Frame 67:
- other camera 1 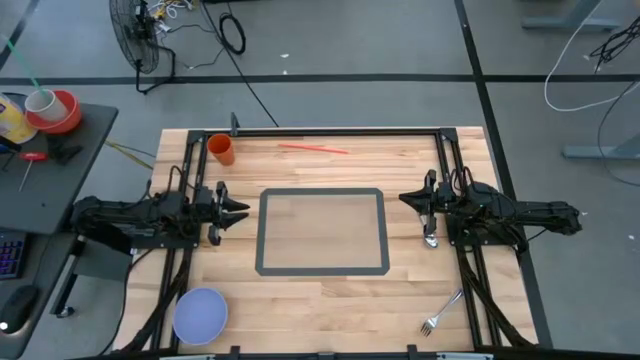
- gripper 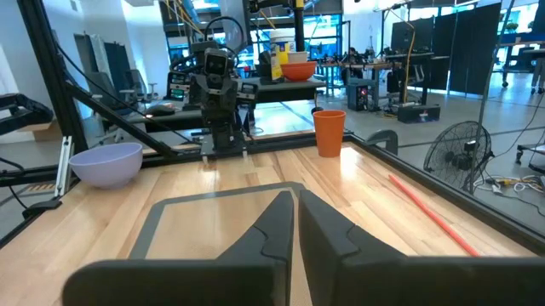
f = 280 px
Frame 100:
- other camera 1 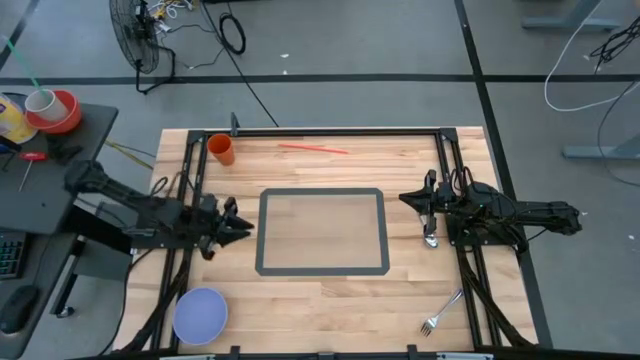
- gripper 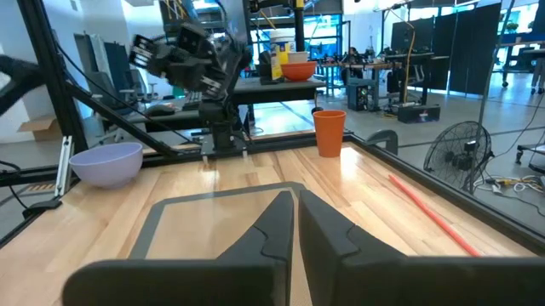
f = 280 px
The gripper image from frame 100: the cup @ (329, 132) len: 12.5 centimetres
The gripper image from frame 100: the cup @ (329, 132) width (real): 6.9 centimetres
